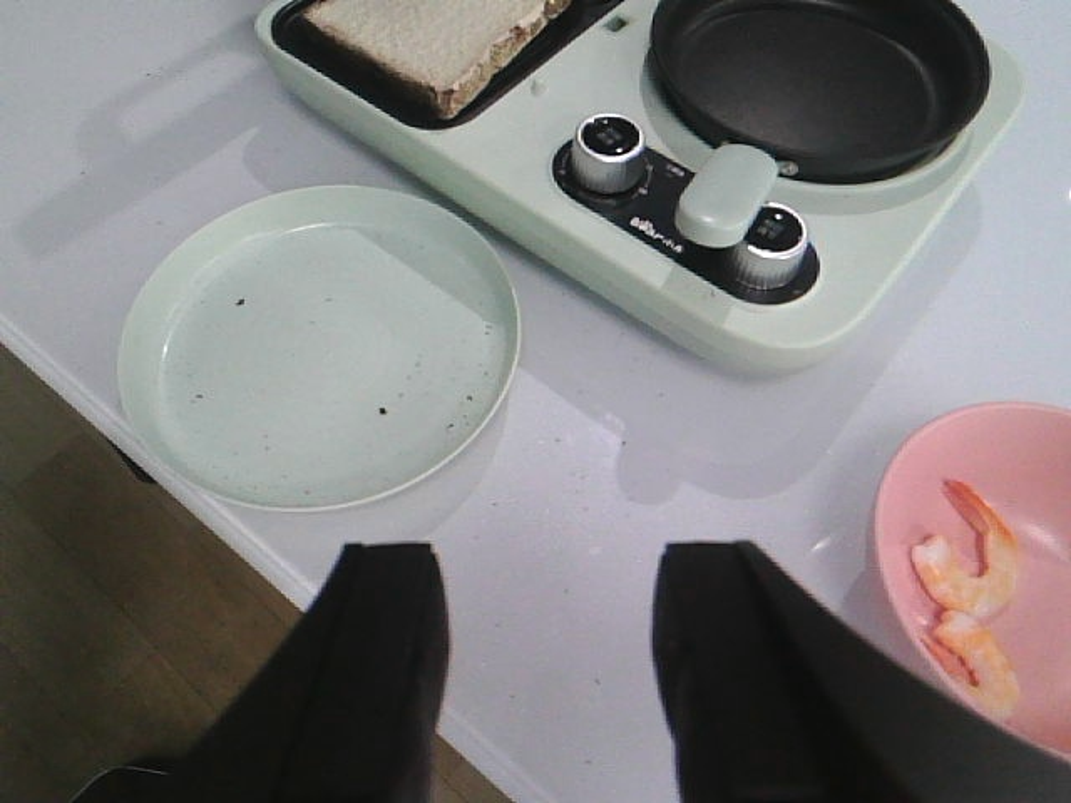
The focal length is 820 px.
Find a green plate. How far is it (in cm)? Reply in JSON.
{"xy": [318, 342], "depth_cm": 40.4}
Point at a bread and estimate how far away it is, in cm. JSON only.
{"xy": [439, 32], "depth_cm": 41.6}
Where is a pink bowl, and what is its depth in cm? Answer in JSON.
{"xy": [1003, 452], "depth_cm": 33.8}
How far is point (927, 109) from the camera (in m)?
0.42
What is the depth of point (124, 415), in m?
0.36
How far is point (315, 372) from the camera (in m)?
0.40
